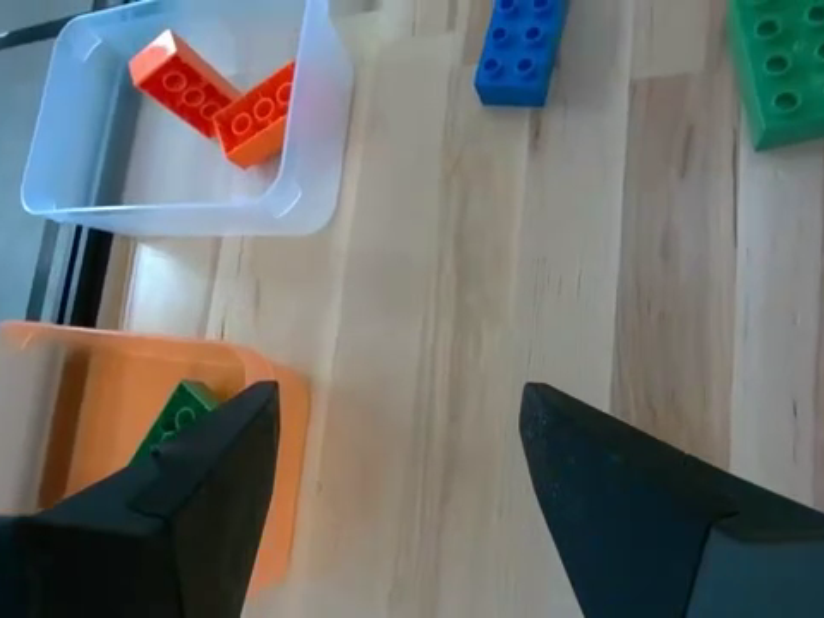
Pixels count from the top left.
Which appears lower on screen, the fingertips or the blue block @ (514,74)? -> The fingertips
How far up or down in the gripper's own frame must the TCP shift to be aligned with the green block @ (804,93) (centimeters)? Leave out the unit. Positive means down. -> -6.3
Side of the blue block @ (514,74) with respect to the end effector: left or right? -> right
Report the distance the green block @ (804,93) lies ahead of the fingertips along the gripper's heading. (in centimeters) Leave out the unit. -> 12.6
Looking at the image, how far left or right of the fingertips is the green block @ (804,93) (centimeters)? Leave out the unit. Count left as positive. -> -15.6
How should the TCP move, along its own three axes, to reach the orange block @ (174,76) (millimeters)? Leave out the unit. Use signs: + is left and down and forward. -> (115, -75, 239)
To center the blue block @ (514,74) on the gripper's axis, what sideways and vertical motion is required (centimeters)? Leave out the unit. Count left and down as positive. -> (-6.1, -7.2)
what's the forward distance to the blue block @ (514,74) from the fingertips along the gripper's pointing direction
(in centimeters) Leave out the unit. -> 18.3
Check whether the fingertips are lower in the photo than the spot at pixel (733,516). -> Nope
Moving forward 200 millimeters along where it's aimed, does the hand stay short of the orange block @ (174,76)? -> Yep
